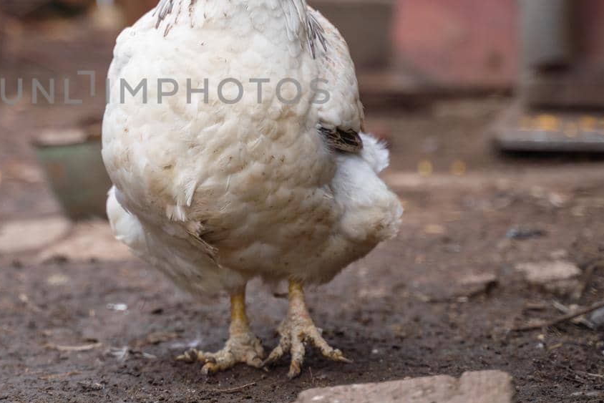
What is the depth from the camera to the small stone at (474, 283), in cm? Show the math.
Opposite edges: (455, 288), (498, 282)
True size across the line of sight: about 15.3 cm
Size in pixels = sqrt((498 - 455)^2 + (288 - 282)^2) = 43 px
Focal length: about 1000 px
Depth = focal length * true size / size in pixels = 1000 * 15.3 / 43 = 355.8 cm
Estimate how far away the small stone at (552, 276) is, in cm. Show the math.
Opposite edges: (515, 267), (581, 275)
True size across the line of sight: about 23.4 cm
Size in pixels = sqrt((581 - 515)^2 + (275 - 267)^2) = 66 px
Depth = focal length * true size / size in pixels = 1000 * 23.4 / 66 = 354.5 cm
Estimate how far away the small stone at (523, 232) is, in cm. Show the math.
Opposite edges: (506, 233), (546, 233)
True size across the line of sight: about 16.2 cm
Size in pixels = 546 - 506 = 40 px
Depth = focal length * true size / size in pixels = 1000 * 16.2 / 40 = 405.0 cm
